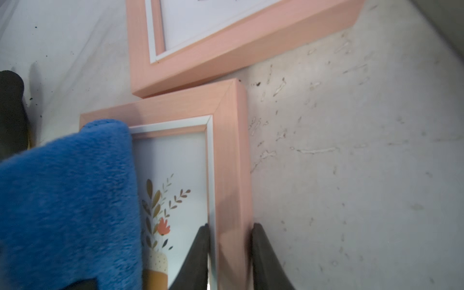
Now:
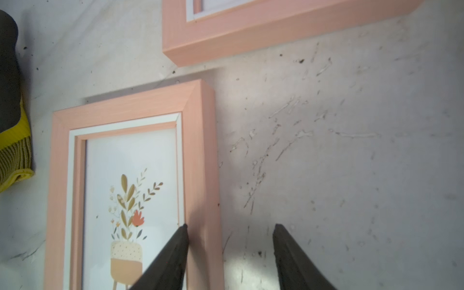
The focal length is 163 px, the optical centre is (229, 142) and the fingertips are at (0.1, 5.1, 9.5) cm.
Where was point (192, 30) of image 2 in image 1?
[155, 70]
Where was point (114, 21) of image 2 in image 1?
[98, 66]
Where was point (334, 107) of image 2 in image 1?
[293, 125]
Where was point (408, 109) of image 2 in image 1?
[363, 120]
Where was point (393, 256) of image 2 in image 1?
[368, 274]
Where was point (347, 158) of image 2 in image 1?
[310, 175]
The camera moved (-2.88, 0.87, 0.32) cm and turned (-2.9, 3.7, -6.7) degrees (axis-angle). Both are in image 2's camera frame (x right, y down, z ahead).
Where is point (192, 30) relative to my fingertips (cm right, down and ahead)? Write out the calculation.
Same point in image 1: (155, 70)
Lens distortion: small
Corrected for the turn = (155, 70) rotated by (2.9, -3.7, 6.7) degrees = (150, 48)
Shift in x = 150 - 192 = -42 px
Pixels from centre = 150 - 229 = -79 px
Depth = (focal length · move right - pixels from centre · move ahead) / shift = (163 · (-2.88) - (-79) · 0.32) / (-42) = (-469.44 - (-25.28)) / (-42) = -444.16 / (-42) = 10.6 cm
Right of the camera ≈ -2.4 cm
Down from the camera ≈ -6.8 cm
Offset = (right, down, depth) - fingertips = (-2.4, -6.8, 10.6) - (0.1, 5.1, 9.5) = (-2.5, -11.9, 1.1) cm
Between the fingers? no
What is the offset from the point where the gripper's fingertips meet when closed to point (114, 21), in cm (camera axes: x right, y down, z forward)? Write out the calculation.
Same point in image 1: (98, 66)
Lens distortion: small
Corrected for the turn = (98, 66) rotated by (2.9, -3.7, 6.7) degrees = (87, 34)
Shift in x = 87 - 114 = -27 px
Pixels from centre = 87 - 229 = -142 px
Depth = (focal length · move right - pixels from centre · move ahead) / shift = (163 · (-2.88) - (-142) · 0.32) / (-27) = (-469.44 - (-45.44)) / (-27) = -424 / (-27) = 15.7 cm
Right of the camera ≈ -11.1 cm
Down from the camera ≈ -11.0 cm
Offset = (right, down, depth) - fingertips = (-11.1, -11.0, 15.7) - (0.1, 5.1, 9.5) = (-11.2, -16.1, 6.2) cm
Between the fingers? no
